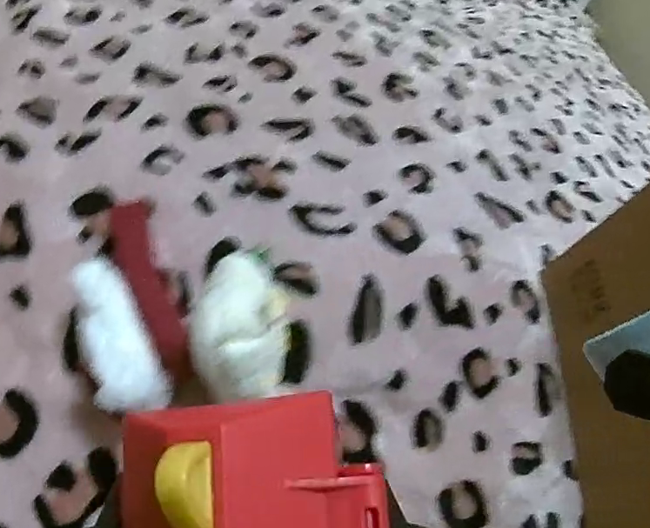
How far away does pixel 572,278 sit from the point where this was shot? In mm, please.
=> 370 millimeters
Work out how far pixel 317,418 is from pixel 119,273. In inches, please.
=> 7.4 inches
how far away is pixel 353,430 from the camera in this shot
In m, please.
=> 0.284 meters
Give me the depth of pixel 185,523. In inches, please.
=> 3.0 inches
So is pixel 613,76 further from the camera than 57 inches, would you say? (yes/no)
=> no
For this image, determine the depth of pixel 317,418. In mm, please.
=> 94 millimeters
